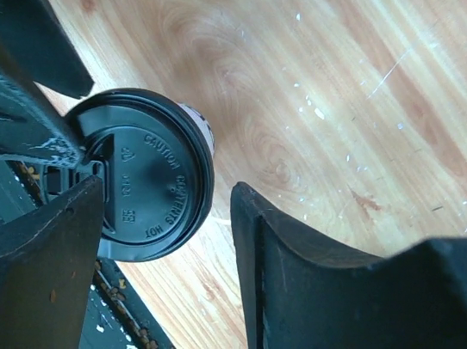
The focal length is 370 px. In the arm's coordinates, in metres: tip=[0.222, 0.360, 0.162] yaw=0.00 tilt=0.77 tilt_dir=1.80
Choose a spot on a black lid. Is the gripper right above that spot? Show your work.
Black lid: at (147, 150)
Going straight down, the gripper lands at: (180, 171)
Error right in the image ≈ -0.016 m
Error up in the image ≈ 0.010 m
Image right, in the arm's axes = (cos(yaw), sin(yaw)) = (cos(0.00), sin(0.00)) = (1.000, 0.000)
Image up, in the arm's axes = (-sin(yaw), cos(yaw)) = (0.000, 1.000)
Move = error right * image right + error up * image up = -0.016 * (1.000, 0.000) + 0.010 * (0.000, 1.000) = (-0.016, 0.010) m
Target = tip + move = (0.222, 0.360) + (-0.016, 0.010) = (0.206, 0.370) m
Length of the move = sqrt((-0.016)^2 + 0.010^2) = 0.019 m
Lined up (within 0.02 m)? 0.019 < 0.02, so yes
